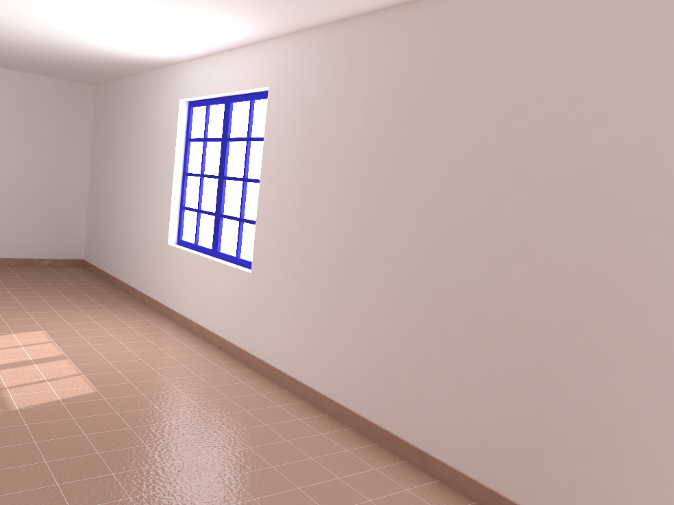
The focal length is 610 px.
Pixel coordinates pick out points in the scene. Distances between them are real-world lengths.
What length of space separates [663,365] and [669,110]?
0.95m

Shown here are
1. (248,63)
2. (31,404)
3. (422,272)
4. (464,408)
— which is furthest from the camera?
(248,63)

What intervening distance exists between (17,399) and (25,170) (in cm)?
525

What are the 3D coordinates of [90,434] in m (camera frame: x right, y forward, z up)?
(-1.30, 3.21, -0.96)

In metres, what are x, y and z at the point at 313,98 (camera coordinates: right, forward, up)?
(-0.16, 4.12, 1.05)

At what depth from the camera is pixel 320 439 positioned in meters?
3.46

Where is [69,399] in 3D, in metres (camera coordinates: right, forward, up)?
(-1.60, 3.65, -0.88)

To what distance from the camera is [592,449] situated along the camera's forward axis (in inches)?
96.9

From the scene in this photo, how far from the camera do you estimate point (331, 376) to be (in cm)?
387

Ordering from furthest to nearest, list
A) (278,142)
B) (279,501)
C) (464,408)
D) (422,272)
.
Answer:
1. (278,142)
2. (422,272)
3. (464,408)
4. (279,501)

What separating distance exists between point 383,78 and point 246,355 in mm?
2379

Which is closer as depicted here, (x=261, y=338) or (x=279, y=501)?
(x=279, y=501)

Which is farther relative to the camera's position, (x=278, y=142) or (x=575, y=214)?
(x=278, y=142)

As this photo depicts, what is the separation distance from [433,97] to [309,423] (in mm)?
2031

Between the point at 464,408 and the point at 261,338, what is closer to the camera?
the point at 464,408

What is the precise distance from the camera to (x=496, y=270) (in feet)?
9.41

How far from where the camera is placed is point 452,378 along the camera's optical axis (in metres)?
3.07

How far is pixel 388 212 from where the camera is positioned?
3484 mm

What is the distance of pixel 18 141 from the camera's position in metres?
7.82

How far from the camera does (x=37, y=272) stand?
767cm

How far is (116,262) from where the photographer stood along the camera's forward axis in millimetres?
7372

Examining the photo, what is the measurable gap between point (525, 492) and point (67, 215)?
7.36 metres

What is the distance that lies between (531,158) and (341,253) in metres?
1.45
